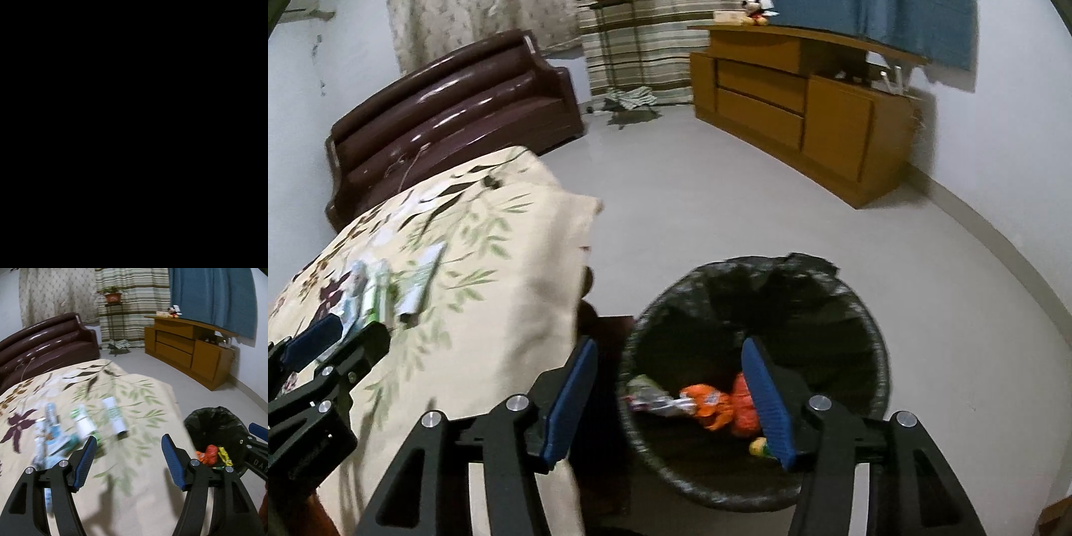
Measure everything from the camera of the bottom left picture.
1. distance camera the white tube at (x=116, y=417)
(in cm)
~19.4 centimeters.
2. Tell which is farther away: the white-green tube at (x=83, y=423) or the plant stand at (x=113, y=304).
The plant stand.
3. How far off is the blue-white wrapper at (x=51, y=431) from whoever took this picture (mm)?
~165 millimeters.
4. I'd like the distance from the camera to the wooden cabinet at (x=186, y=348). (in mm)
~1316 millimeters.
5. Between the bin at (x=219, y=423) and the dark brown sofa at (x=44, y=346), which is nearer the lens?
The bin.
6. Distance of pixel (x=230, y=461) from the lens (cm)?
~27.9 centimeters.
